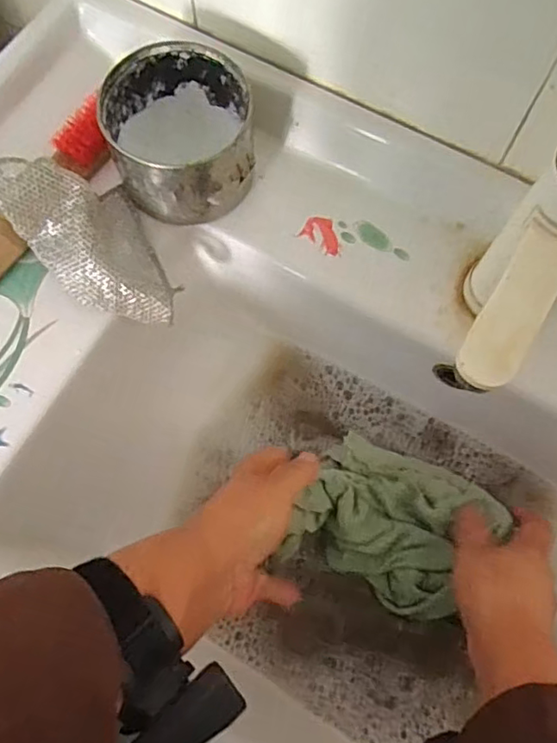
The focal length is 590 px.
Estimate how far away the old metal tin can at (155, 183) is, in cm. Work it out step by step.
Edges: (176, 40), (176, 225)
Physical size ≈ 13.4 cm
Apparent size = 225 - 40 = 185 px
Distance from the camera = focal length * physical size / apparent size = 590 * 13.4 / 185 = 42.7 cm
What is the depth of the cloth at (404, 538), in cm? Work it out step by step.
Edges: (321, 461), (509, 534)
Physical size ≈ 15.8 cm
Apparent size = sqrt((509 - 321)^2 + (534 - 461)^2) = 202 px
Distance from the camera = focal length * physical size / apparent size = 590 * 15.8 / 202 = 46.1 cm
